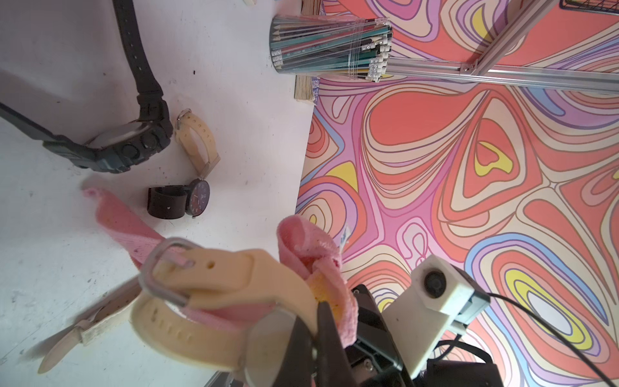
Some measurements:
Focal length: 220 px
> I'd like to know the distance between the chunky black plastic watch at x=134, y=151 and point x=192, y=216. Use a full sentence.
The 3D distance between the chunky black plastic watch at x=134, y=151 and point x=192, y=216 comes to 135 mm.
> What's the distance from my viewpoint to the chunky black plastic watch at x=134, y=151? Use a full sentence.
Along the camera's viewing axis, the chunky black plastic watch at x=134, y=151 is 138 mm out.
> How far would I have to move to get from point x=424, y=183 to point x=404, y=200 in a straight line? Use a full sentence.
Point x=424, y=183 and point x=404, y=200 are 72 mm apart.
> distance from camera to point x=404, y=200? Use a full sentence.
From where the picture was taken, point x=404, y=200 is about 654 mm away.
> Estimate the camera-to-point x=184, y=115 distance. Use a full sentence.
Seen from the camera, point x=184, y=115 lies at a depth of 206 mm.
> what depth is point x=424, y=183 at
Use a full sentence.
The depth of point x=424, y=183 is 644 mm.
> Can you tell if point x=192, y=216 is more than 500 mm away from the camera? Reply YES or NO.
NO
